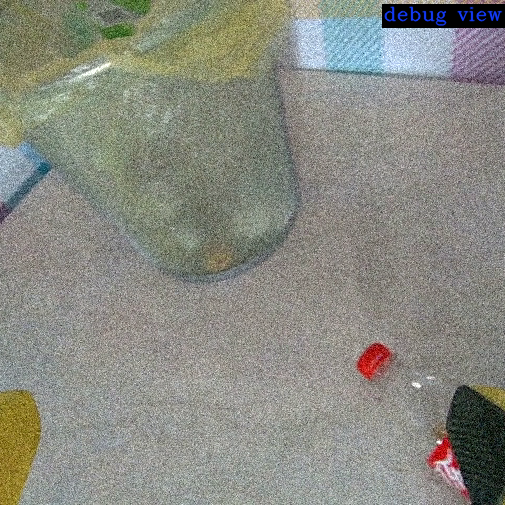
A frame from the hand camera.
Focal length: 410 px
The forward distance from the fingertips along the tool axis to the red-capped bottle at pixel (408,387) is 196mm.
